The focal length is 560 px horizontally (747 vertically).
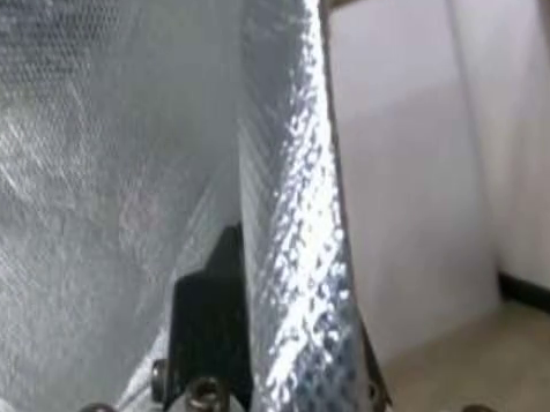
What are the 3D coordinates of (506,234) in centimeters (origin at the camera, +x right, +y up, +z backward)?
(59.6, -6.0, -153.2)

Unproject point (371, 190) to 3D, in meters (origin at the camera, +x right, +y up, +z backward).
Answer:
(0.242, 0.025, -1.476)

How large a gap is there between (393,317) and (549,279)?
1.202 ft

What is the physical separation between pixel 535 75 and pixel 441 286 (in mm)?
463

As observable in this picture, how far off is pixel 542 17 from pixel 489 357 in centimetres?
59.2

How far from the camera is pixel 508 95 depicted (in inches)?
54.69

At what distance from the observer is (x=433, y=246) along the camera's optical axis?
5.010ft

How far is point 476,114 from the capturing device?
152.7 centimetres

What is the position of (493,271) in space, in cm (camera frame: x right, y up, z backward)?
(58.0, -13.6, -157.3)

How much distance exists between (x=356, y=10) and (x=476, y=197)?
49.2 cm

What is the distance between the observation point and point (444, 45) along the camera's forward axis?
1.49 m

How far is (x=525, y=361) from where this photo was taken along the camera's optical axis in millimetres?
1285

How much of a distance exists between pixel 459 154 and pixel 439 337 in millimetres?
362

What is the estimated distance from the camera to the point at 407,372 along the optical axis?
4.635ft

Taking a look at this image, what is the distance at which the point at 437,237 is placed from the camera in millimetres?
1527

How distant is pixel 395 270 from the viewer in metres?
1.51

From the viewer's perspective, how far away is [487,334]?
1440mm
